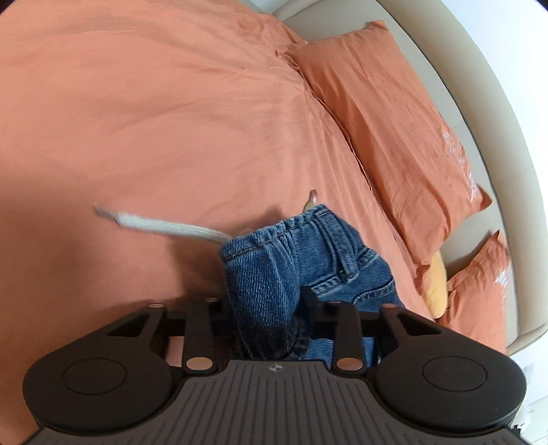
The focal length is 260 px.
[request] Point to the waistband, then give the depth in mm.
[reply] [274, 270], 113 millimetres
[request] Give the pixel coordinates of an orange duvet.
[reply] [154, 113]
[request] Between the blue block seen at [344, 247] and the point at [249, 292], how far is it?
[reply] no blue block visible
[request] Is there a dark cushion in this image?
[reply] no
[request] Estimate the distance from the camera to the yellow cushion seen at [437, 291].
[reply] 608 millimetres
